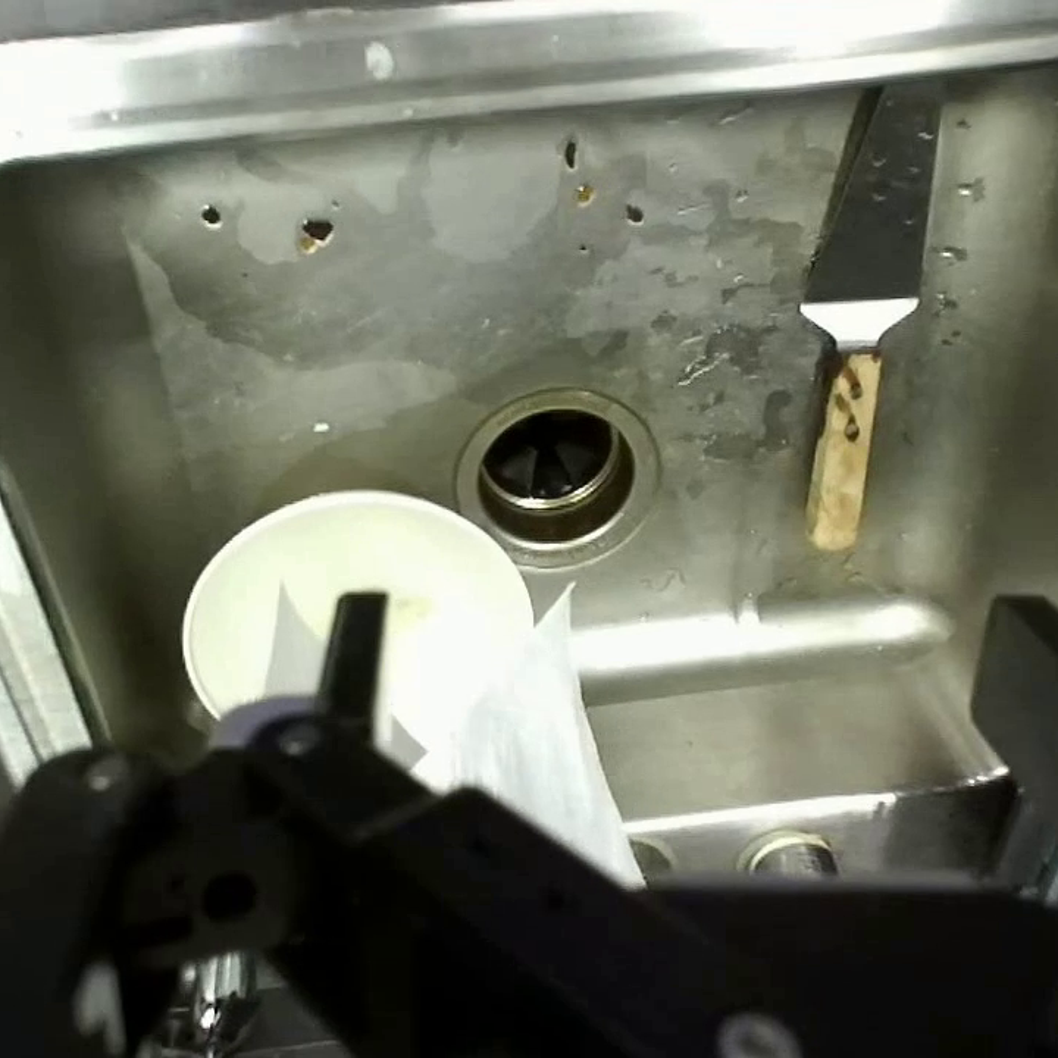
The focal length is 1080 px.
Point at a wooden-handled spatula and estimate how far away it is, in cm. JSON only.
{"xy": [844, 443], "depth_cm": 57.2}
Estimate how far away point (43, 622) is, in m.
0.446
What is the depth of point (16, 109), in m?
0.336
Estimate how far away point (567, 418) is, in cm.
61.3
